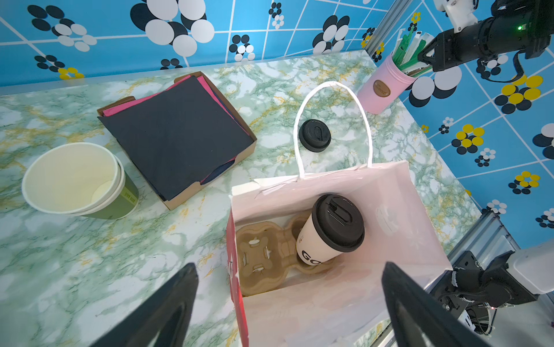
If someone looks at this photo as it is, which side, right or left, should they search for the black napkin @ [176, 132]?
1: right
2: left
2: left
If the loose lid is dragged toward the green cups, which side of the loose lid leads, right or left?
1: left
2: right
1: left
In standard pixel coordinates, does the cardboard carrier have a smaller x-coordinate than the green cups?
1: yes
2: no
2: no
